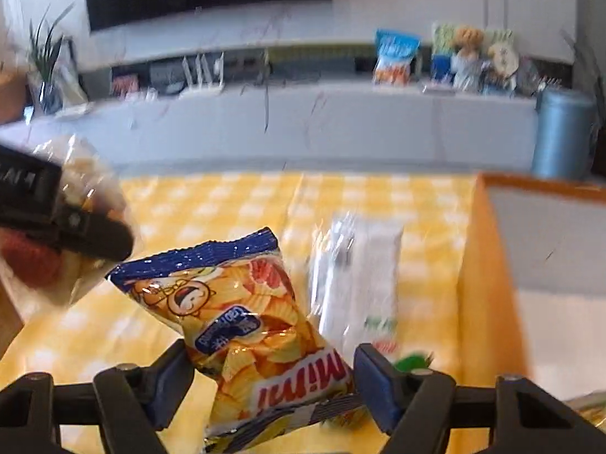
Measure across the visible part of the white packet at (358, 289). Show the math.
True span ≈ 7.2 cm
Opposite edges: (306, 286), (396, 292)
Apparent span = √((396 - 306)² + (292 - 286)²) = 90 px
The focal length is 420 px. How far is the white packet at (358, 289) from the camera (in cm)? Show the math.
Distance from the camera = focal length · true span / apparent span = 420 · 7.2 / 90 = 33.6 cm
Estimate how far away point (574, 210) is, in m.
0.30
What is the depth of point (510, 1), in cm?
146.2
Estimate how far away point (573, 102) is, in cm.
124.1
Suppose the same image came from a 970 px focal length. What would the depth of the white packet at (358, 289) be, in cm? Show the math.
Distance from the camera = focal length · true span / apparent span = 970 · 7.2 / 90 = 77.6 cm
